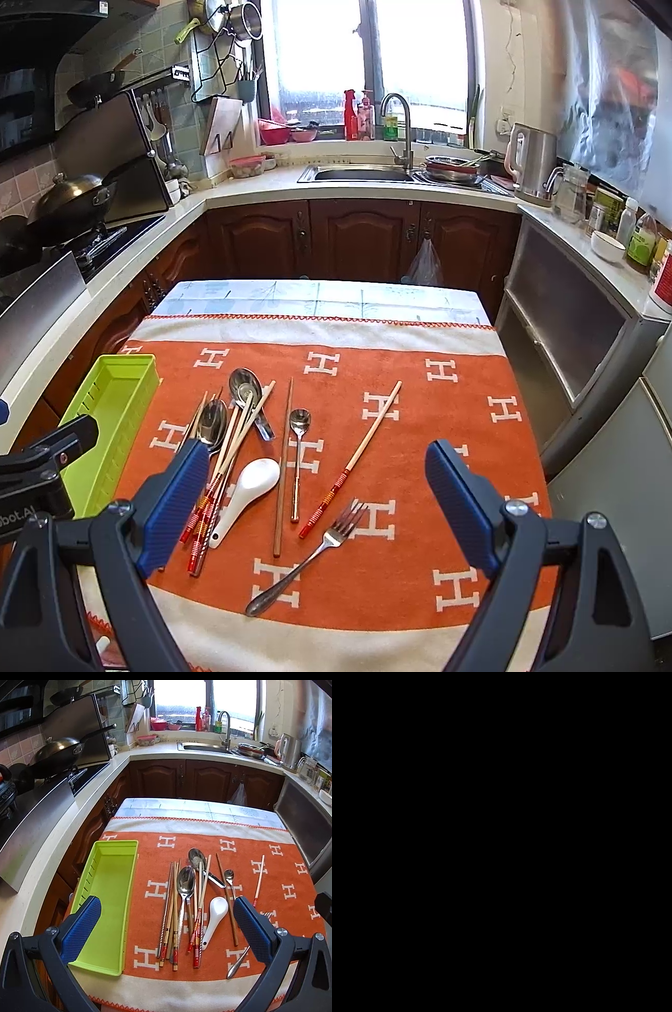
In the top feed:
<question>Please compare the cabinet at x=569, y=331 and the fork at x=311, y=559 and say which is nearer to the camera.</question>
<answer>fork</answer>
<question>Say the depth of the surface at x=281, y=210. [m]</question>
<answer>0.960</answer>
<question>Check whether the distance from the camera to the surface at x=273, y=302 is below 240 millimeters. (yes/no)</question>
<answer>No</answer>
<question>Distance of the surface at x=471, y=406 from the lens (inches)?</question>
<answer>15.3</answer>
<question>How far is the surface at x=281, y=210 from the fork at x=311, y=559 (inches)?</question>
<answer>37.8</answer>
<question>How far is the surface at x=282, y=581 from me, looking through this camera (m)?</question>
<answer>0.225</answer>
